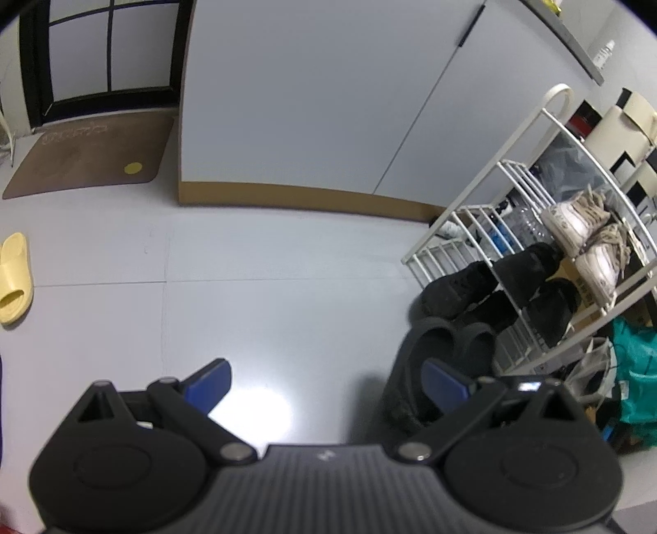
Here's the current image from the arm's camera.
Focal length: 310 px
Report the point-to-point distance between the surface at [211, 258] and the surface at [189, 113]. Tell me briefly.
About 31.2 centimetres.

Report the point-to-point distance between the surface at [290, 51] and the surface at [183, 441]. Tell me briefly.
About 55.4 centimetres.

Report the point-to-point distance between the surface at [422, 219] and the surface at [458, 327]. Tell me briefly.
About 41.1 centimetres.

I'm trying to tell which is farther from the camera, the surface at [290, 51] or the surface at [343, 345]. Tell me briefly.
The surface at [343, 345] is the more distant one.

